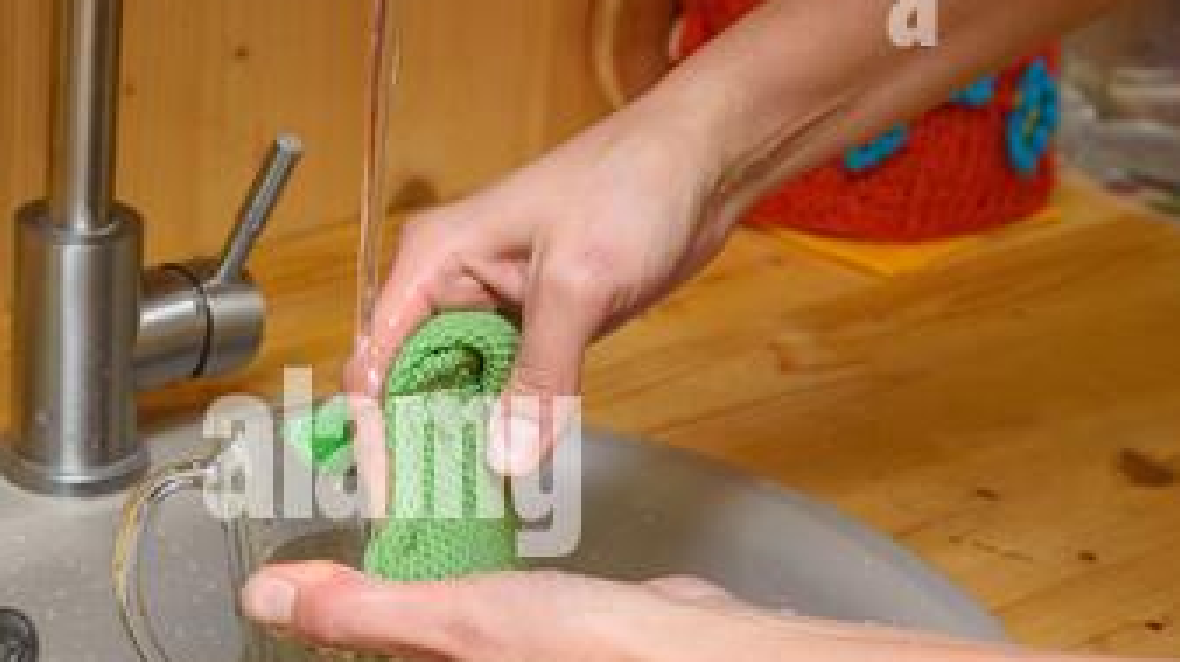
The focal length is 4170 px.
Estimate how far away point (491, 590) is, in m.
1.201
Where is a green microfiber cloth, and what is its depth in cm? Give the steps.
Position in the image: (435, 453)
Edge pixels: (428, 579), (442, 316)
Apparent span = √((442 − 428)² + (579 − 316)²) = 263 px
True span ≈ 8.0 cm
Distance from the camera = focal length × true span ÷ apparent span = 4170 × 8.0 ÷ 263 = 126.8 cm
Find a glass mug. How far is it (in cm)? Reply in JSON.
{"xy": [253, 544], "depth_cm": 130.2}
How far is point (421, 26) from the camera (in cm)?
165.0
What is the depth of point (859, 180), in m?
1.673
